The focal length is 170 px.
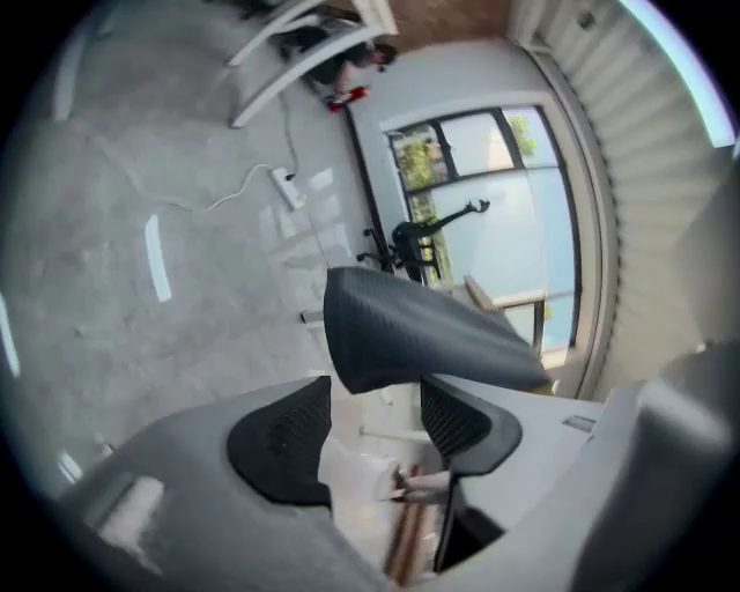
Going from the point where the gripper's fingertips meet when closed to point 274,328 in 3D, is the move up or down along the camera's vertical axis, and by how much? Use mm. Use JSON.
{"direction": "down", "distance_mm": 109}

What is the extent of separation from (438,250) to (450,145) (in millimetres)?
1349

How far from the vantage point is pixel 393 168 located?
1.77 m

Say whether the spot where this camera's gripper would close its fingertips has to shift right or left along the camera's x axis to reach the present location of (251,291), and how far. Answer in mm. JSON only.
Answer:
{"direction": "left", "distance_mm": 473}

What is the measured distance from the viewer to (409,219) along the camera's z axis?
204.8 centimetres

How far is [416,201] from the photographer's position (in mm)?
2013

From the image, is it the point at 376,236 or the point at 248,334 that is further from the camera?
the point at 376,236

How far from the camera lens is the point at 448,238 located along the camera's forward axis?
6.655ft

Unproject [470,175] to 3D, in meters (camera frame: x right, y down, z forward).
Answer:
(1.151, -1.355, 1.669)

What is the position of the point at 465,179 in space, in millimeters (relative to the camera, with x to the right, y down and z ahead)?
(1103, -1308, 1713)

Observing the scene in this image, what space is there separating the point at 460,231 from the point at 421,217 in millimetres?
518

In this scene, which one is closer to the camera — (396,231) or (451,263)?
(396,231)

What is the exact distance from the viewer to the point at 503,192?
1615mm

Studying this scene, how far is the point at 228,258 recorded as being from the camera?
518 millimetres

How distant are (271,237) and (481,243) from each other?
7.150 ft

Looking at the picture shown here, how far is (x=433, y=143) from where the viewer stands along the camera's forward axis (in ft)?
5.67

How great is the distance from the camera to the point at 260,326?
0.60 m

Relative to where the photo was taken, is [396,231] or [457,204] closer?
[396,231]

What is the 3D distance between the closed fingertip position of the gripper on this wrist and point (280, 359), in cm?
71.1

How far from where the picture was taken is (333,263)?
1.13 meters

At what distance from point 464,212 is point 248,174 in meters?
1.35

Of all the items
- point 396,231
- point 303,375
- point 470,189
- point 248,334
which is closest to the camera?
point 248,334

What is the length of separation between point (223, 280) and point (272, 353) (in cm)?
33.6

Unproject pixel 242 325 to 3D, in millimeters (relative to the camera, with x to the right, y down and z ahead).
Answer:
(-469, 129, 536)

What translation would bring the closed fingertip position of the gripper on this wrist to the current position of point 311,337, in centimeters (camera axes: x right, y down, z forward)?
(-31.5, 18.6, 72.8)

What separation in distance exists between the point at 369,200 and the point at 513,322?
244.7cm

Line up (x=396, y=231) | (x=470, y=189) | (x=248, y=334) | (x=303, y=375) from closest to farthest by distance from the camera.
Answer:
(x=248, y=334)
(x=303, y=375)
(x=396, y=231)
(x=470, y=189)
